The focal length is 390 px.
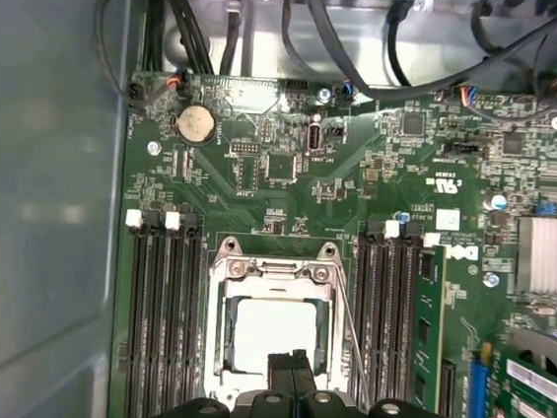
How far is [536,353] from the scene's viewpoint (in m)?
0.179

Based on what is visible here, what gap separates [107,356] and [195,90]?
0.157 meters

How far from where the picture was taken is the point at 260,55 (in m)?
0.238

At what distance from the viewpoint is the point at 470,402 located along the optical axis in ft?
0.717

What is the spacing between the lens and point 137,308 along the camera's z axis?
0.210 metres

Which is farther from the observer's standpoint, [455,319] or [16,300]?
[455,319]

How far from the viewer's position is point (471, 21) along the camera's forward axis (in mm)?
218

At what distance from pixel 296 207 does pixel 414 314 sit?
8.7cm

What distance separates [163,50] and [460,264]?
0.217 meters

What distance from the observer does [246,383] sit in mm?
209

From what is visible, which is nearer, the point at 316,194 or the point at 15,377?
the point at 15,377

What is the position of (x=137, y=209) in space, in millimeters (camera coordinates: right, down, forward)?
(-79, 0, 217)

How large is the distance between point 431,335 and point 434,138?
0.108 metres

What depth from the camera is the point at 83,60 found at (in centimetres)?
17.1

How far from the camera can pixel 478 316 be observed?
22.2 cm

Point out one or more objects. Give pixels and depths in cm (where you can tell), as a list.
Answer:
- cpu cover (215, 312): 21.5 cm
- thin wire locking lever (355, 341)

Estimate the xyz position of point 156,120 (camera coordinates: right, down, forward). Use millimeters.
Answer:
(-69, -50, 220)

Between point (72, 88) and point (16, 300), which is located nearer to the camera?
point (16, 300)
